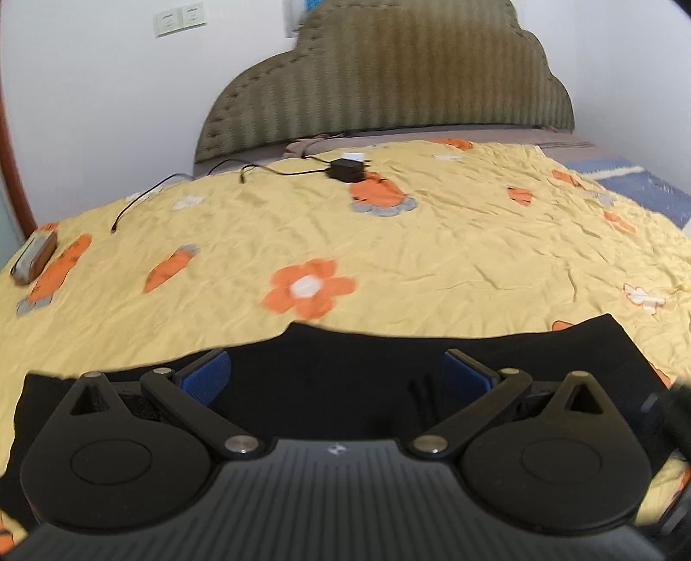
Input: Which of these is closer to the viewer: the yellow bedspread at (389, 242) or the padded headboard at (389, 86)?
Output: The yellow bedspread, it seems.
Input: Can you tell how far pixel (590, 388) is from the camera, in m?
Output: That's 0.072 m.
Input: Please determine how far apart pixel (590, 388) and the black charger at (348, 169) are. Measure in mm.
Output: Just about 569 mm.
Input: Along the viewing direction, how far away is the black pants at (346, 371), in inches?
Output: Somewhere near 9.3 in.
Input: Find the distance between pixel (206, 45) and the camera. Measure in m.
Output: I'd estimate 0.788 m.
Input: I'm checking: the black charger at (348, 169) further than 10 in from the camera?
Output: Yep
